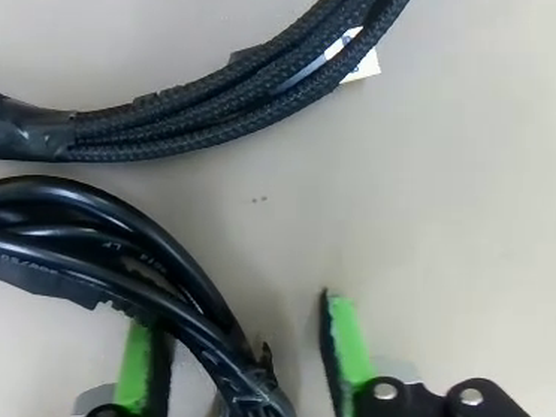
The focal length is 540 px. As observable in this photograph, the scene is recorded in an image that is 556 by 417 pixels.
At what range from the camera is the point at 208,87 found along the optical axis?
0.117 meters

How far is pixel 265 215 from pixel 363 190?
27 millimetres

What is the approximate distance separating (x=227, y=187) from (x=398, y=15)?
0.198 ft

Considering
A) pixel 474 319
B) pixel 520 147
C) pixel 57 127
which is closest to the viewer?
pixel 57 127

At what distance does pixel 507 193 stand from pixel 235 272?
0.081m

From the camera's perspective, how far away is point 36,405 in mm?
161

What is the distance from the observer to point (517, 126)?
141 mm

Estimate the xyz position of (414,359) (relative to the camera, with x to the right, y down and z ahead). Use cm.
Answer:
(4.4, 4.8, 16.7)

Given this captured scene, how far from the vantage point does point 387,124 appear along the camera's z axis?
13.7 centimetres

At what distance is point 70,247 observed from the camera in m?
0.123

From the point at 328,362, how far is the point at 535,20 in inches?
4.27

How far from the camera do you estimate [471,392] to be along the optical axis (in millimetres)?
105

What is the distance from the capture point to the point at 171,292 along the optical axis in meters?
0.134

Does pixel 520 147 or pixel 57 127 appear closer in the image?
pixel 57 127

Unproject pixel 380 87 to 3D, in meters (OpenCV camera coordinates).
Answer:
(0.026, -0.030, 0.133)

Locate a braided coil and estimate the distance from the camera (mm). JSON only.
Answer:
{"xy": [144, 114], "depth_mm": 118}

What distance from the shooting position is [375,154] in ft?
0.458

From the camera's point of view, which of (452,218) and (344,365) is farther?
(452,218)
